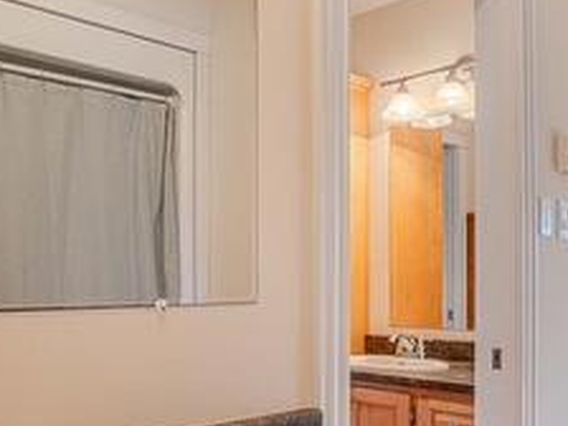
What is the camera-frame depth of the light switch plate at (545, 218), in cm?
211.9
